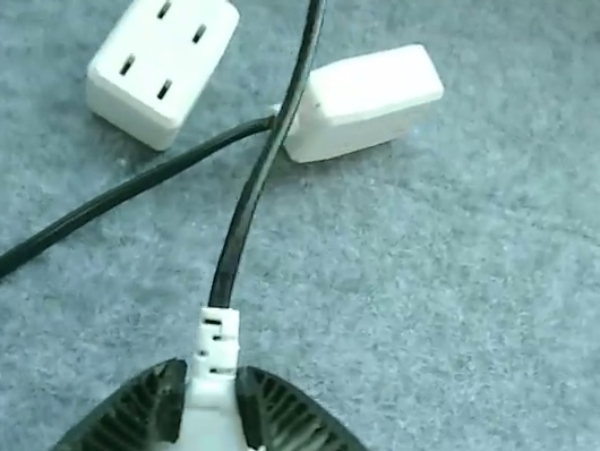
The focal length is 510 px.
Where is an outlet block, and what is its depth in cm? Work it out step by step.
Position in the image: (164, 68)
Opposite edges: (113, 29), (206, 84)
Size in the image = sqrt((206 - 113)**2 + (84 - 29)**2) = 108 px
True size ~ 2.9 cm
Distance = focal length * true size / size in the image = 510 * 2.9 / 108 = 13.7 cm
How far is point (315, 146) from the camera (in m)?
0.160
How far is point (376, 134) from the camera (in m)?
0.172
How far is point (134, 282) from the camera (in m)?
0.150
